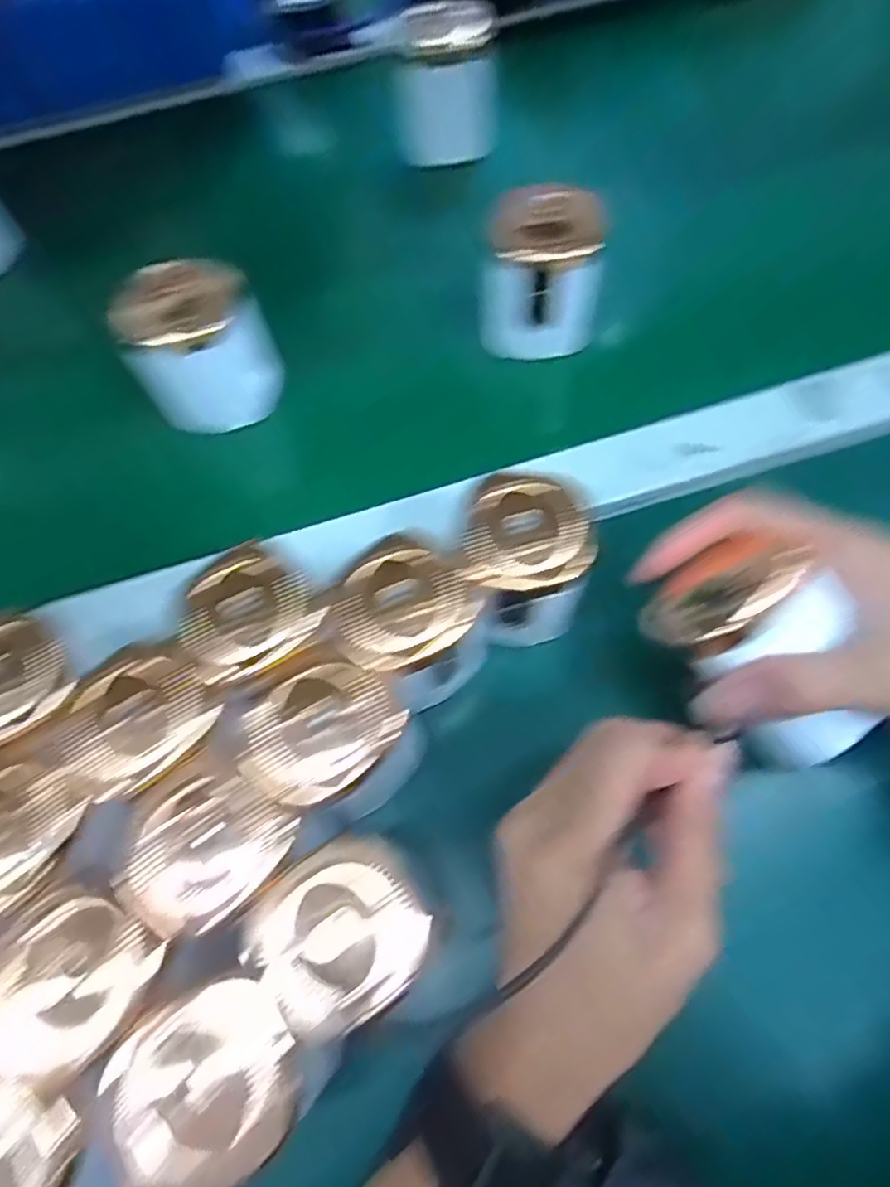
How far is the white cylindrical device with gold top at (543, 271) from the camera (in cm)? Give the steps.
Opposite edges: (551, 182), (533, 361)
Real size ≈ 10.0 cm
Size in the image = √((551 - 533)² + (361 - 182)²) = 180 px
Focal length ≈ 650 px
Distance from the camera = focal length × real size / size in the image = 650 × 10.0 / 180 = 36.1 cm
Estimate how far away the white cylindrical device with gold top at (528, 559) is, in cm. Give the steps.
Opposite edges: (527, 472), (527, 647)
Real size ≈ 8.0 cm
Size in the image = 647 - 472 = 175 px
Distance from the camera = focal length × real size / size in the image = 650 × 8.0 / 175 = 29.7 cm
